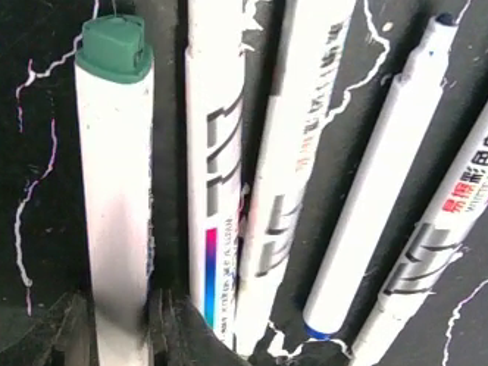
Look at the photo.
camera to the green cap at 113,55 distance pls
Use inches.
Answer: 4.0 in.
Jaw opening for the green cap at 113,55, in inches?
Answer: 0.4 in.
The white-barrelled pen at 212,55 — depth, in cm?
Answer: 10.6 cm.
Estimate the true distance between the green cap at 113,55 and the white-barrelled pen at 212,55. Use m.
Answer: 0.017 m.
